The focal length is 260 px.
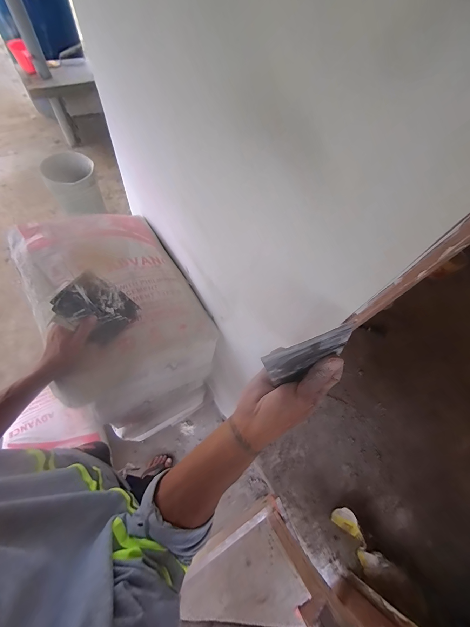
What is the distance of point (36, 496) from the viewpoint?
11.55 inches

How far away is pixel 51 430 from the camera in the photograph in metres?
1.136

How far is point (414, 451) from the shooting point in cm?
138.2

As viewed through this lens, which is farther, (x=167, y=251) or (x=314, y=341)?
(x=167, y=251)

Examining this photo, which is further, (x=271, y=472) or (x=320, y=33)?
(x=271, y=472)

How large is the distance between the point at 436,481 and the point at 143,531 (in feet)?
5.249

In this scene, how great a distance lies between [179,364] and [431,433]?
1574mm

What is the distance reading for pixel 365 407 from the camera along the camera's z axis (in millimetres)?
1448

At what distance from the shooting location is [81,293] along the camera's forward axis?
513 mm

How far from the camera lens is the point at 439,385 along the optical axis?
1.722 m

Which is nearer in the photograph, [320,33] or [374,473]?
[320,33]

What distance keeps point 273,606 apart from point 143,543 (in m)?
1.316

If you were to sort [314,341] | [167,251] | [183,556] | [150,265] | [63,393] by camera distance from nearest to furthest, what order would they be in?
[314,341], [183,556], [63,393], [150,265], [167,251]

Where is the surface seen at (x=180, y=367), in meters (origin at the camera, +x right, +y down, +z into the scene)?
(-0.141, 0.137, 0.660)

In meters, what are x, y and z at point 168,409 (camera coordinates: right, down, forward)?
(-0.264, 0.381, 1.018)

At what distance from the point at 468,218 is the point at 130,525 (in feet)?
1.523

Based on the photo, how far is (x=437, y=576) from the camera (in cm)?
110.7

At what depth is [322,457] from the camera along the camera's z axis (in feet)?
4.308

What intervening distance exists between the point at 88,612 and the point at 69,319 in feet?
1.400

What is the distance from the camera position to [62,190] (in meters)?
1.621

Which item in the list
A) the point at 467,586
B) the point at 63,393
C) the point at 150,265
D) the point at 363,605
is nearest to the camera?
the point at 63,393

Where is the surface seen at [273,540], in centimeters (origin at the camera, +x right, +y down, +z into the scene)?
(18.0, 105.7, 119.8)

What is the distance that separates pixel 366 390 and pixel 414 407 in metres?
0.336
